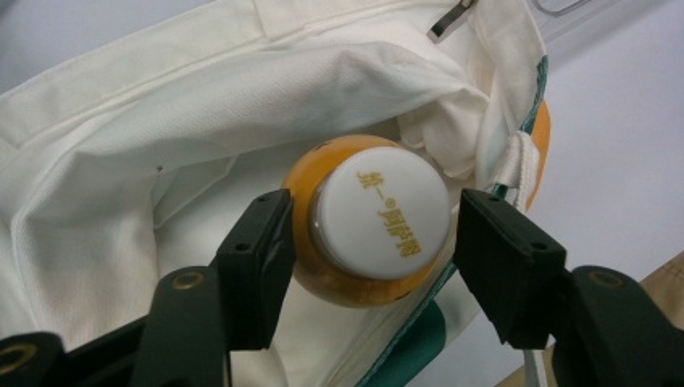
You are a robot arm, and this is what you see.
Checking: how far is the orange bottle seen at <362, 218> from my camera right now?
About 7.7 cm.
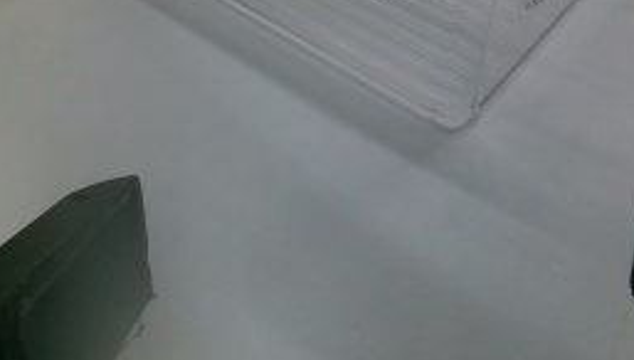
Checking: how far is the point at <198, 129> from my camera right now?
About 21.8 cm.
